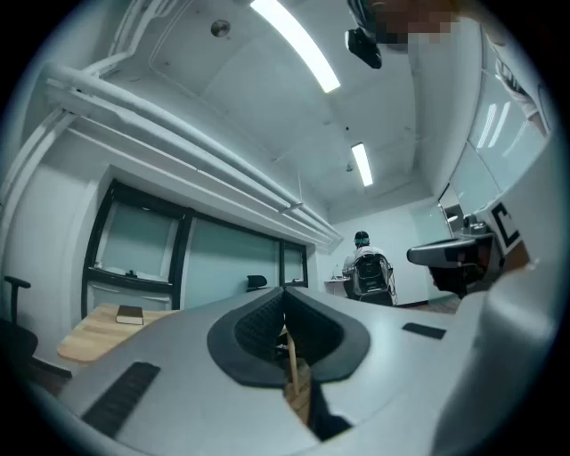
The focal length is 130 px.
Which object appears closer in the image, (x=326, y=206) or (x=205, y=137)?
(x=205, y=137)

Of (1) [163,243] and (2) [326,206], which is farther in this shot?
(2) [326,206]

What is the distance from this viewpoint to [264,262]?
2190 mm

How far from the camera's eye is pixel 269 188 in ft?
4.690

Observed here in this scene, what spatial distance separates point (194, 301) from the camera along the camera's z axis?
1221 millimetres

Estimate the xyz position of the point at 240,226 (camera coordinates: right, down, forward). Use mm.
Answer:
(-658, 13, 1923)

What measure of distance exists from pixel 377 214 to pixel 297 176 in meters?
2.407

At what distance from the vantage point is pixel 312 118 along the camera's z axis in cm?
174.4

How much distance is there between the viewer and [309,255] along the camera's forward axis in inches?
122.58

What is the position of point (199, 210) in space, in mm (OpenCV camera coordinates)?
(-1002, -180, 1433)

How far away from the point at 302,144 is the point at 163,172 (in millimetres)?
2068

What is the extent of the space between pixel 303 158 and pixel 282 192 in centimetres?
147.2

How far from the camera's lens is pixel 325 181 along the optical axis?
322.2cm

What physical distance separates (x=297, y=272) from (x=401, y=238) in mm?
2690

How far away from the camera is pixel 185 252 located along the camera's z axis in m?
1.299

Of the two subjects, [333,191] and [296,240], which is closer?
[296,240]

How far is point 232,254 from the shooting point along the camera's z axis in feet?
5.826

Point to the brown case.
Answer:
(128, 315)
